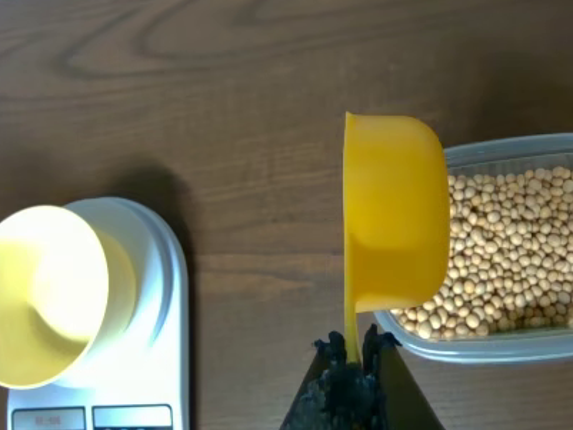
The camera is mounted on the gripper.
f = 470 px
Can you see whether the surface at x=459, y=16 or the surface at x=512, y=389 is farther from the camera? surface at x=459, y=16
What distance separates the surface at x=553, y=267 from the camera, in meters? 0.257
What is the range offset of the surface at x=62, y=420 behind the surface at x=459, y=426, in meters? 0.081
